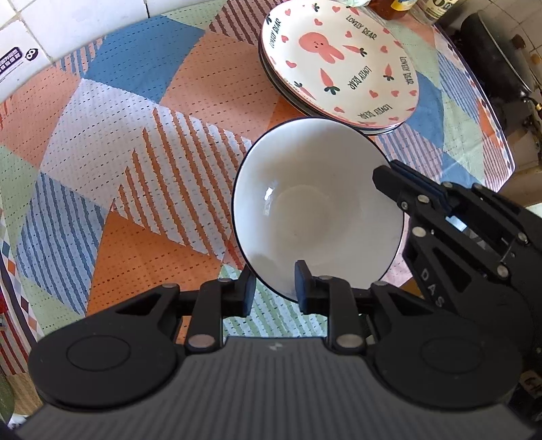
Input: What's the distance from my viewpoint to the point at (326, 70)?
Output: The point at (326, 70) sits about 25.6 cm away.
Input: Range to the point at (85, 97)?
Output: Somewhere near 21.5 cm.
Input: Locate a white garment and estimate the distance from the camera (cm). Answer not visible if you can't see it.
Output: not visible
Input: Which is nearest the camera out of the white bowl located at (314, 210) and the point at (121, 182)? Answer not visible if you can't see it.
Output: The nearer one is the white bowl located at (314, 210).
